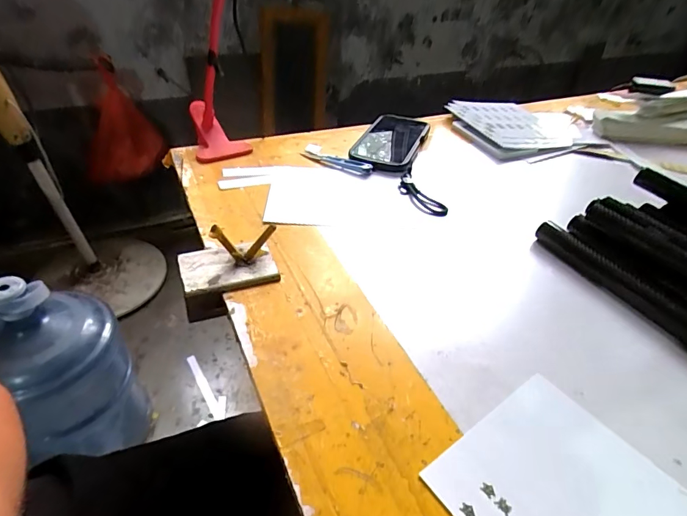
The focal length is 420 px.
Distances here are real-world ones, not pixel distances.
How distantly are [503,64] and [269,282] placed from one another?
1.914 meters

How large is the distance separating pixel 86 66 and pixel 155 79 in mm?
191

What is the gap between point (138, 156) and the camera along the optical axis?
141.3 centimetres

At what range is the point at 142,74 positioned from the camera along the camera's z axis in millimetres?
1305

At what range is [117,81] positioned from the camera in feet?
4.203

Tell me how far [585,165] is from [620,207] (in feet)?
0.637

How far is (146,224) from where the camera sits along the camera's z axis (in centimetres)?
147.3

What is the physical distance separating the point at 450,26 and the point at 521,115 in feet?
3.964

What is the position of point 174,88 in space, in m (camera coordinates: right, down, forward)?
(-0.564, -0.566, 1.404)

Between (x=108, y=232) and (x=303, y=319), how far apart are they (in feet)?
4.342

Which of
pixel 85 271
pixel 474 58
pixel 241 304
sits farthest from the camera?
pixel 474 58

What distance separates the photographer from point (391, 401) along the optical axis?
289mm

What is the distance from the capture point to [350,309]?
35.0 cm

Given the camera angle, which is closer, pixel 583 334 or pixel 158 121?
pixel 583 334

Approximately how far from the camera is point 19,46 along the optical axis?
3.770 feet

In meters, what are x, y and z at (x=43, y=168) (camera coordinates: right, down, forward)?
(-0.767, -0.228, 1.071)

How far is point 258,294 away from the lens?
360mm

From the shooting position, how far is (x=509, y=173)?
59.1 centimetres

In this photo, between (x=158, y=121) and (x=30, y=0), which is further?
(x=158, y=121)

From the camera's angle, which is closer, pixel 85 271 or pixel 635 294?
pixel 635 294

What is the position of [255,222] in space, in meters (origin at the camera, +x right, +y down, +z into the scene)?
(-0.092, -0.036, 0.438)

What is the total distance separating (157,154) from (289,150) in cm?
105.9

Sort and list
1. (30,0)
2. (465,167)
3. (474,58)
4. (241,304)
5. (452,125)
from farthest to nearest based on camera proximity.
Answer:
1. (474,58)
2. (30,0)
3. (452,125)
4. (465,167)
5. (241,304)
